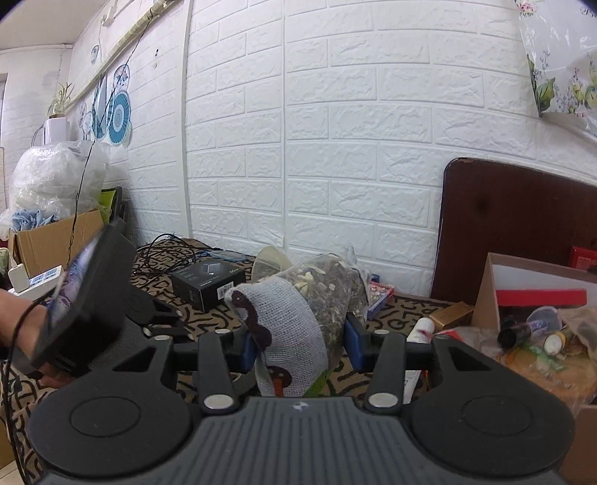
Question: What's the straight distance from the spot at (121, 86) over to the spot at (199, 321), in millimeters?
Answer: Approximately 931 mm.

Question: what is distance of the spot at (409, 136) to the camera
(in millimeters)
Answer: Approximately 387 mm.

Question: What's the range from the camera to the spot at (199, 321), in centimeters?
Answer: Approximately 36.5 cm.

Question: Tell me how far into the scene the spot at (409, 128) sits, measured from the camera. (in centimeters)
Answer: Approximately 38.2 cm.

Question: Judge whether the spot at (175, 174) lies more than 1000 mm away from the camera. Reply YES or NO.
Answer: NO.

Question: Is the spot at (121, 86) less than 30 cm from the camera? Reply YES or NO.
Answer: NO.

